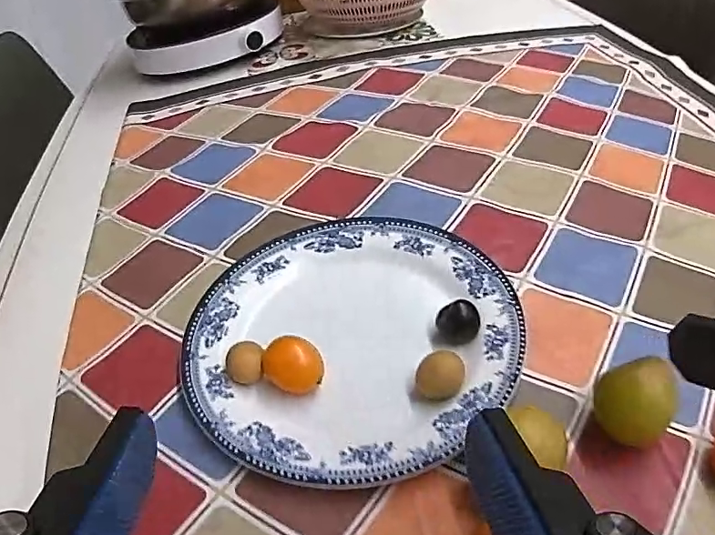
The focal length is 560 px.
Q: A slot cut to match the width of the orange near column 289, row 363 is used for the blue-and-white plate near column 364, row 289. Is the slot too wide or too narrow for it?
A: too narrow
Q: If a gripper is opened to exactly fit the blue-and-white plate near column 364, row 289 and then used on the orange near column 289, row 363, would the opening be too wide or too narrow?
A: too wide
